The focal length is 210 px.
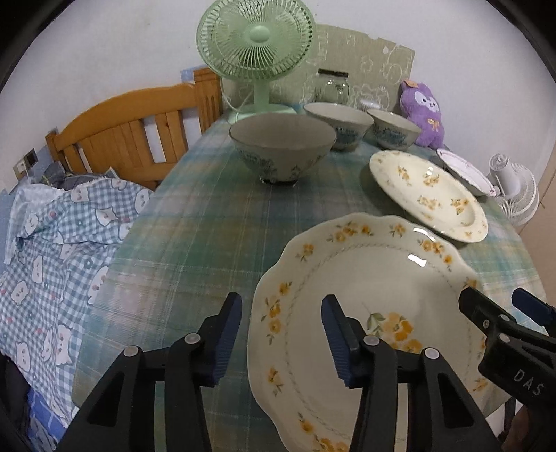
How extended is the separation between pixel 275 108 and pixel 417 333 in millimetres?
544

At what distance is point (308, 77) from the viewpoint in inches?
18.55

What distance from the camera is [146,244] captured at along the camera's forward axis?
0.653 feet

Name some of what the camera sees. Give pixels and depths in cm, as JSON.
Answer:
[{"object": "scalloped plate", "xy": [368, 313], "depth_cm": 15.4}, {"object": "table", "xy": [195, 243], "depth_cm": 20.4}]

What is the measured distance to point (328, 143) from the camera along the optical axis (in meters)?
0.202

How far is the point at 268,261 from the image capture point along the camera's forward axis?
194mm

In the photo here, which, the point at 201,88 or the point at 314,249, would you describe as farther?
the point at 201,88

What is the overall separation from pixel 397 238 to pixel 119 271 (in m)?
0.280

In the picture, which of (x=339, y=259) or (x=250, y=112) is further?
(x=250, y=112)

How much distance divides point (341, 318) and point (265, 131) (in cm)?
25.6

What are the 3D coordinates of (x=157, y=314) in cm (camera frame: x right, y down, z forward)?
(-10.4, 6.1, 15.2)

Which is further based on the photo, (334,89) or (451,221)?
(334,89)

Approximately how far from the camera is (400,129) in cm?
30.7

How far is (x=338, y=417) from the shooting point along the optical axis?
3.84 inches

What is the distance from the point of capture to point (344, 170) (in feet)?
1.003

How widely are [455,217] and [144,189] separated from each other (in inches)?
33.67

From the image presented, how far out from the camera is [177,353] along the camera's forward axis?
0.213ft

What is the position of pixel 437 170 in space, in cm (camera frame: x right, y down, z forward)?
(27.9, -12.8, 28.8)
